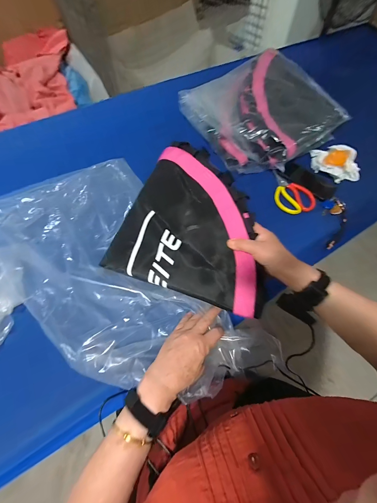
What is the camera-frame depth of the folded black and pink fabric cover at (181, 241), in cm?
48.7
